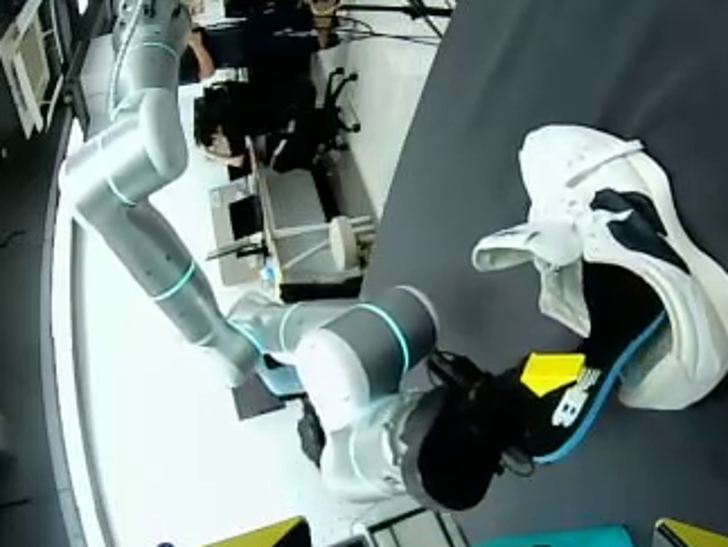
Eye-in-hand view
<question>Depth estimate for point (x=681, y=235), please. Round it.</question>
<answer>Roughly 31 cm.</answer>
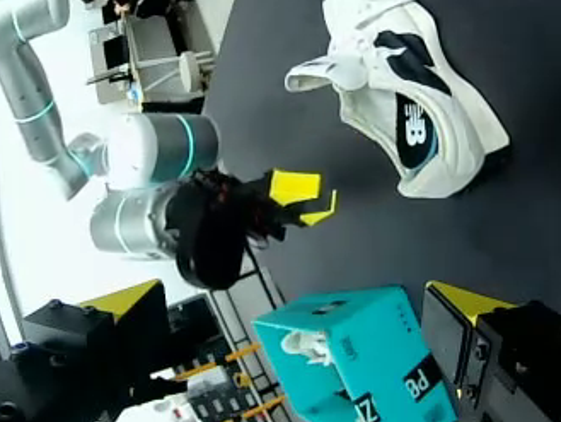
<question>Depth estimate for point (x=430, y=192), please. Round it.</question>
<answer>Roughly 31 cm.</answer>
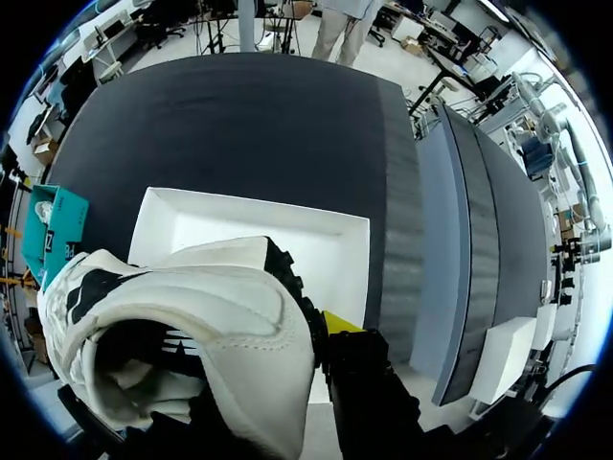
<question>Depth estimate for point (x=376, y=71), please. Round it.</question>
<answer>Roughly 169 cm.</answer>
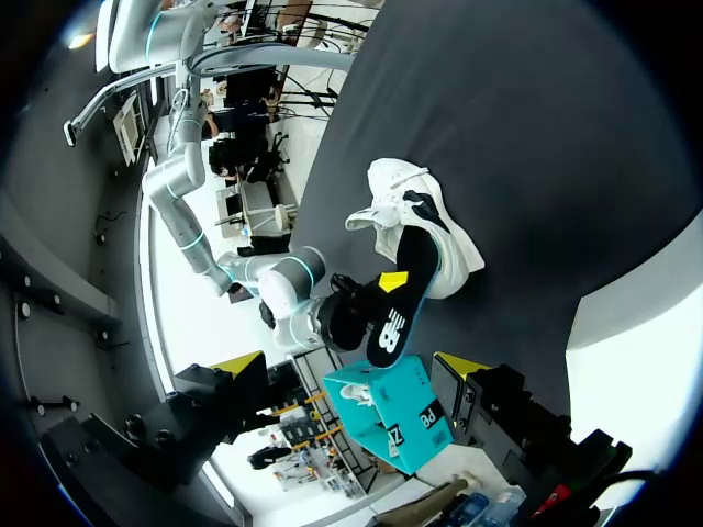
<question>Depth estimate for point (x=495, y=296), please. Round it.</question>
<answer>Roughly 32 cm.</answer>
